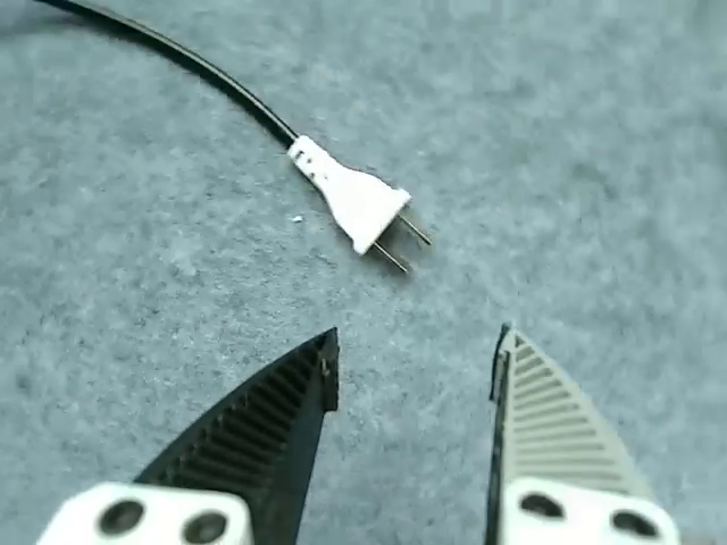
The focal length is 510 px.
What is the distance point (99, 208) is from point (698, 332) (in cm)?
20.7

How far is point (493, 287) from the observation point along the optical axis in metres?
0.172

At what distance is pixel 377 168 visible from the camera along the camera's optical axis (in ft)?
0.540

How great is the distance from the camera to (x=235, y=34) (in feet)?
0.514

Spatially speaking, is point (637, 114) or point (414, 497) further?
point (414, 497)

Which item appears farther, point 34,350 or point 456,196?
point 34,350

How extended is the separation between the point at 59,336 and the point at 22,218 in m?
0.046

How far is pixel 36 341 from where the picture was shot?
0.199 metres

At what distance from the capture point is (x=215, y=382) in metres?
0.196

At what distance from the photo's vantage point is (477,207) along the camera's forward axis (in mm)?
165

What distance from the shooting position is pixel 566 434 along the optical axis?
9.0cm

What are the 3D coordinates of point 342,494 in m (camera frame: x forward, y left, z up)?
(0.203, 0.008, -0.087)

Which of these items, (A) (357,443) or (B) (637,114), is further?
(A) (357,443)

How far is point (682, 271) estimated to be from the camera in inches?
6.47

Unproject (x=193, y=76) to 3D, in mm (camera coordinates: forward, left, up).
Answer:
(162, 53, 62)

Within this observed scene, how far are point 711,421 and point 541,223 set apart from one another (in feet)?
0.309

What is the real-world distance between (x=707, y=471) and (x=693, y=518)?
21 millimetres

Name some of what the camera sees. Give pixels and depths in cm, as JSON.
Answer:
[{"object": "carpet", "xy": [136, 295], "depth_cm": 18.9}, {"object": "plug", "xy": [358, 204], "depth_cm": 16.2}]
